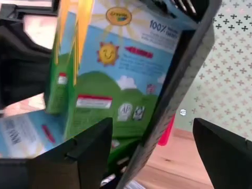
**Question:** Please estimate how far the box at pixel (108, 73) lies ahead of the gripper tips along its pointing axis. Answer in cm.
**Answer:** 0.9 centimeters

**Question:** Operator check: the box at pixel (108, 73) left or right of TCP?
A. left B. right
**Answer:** A

